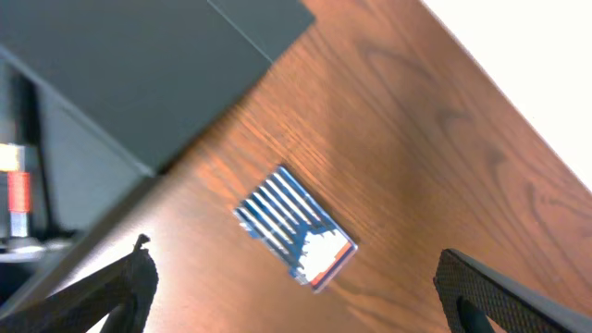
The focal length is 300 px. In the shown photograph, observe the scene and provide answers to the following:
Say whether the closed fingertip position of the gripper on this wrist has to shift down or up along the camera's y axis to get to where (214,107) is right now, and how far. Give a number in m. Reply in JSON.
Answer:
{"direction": "up", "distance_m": 0.088}

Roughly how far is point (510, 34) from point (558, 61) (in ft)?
0.190

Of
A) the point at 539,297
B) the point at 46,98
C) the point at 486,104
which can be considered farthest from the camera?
the point at 486,104

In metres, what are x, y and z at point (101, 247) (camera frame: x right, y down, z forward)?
(-0.189, 0.081, 0.294)

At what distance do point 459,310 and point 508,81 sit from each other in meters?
0.413

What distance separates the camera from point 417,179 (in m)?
0.372

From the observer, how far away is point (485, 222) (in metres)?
0.394

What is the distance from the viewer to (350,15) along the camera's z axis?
1.166 feet

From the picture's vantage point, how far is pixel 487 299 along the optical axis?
0.071 m

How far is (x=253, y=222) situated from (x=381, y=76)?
230mm

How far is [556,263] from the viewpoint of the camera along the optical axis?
0.419 metres

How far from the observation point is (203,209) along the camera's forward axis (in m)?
0.316

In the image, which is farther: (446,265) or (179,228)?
(179,228)

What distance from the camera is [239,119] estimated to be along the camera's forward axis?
1.067 ft

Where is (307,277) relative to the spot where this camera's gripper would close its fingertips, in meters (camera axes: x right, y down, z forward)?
(0.016, 0.091, 0.244)

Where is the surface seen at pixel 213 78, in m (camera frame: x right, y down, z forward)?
(-0.077, -0.084, 0.290)

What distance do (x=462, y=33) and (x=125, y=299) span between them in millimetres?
445

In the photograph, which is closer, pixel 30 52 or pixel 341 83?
pixel 30 52

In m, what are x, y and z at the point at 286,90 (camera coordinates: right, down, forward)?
(-0.008, -0.084, 0.337)

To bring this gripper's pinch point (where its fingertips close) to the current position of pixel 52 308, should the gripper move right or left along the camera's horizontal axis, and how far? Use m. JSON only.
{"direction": "left", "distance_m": 0.048}

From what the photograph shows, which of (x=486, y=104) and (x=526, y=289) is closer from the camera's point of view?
(x=526, y=289)

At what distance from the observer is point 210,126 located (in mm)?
318

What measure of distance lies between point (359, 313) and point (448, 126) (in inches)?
10.11

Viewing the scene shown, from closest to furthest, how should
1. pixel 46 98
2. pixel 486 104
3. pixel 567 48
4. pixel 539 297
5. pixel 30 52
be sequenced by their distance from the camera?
pixel 539 297, pixel 30 52, pixel 46 98, pixel 567 48, pixel 486 104

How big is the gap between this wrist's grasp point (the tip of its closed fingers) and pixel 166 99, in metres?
0.217

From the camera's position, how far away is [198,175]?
0.315 m

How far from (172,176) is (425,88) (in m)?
0.317
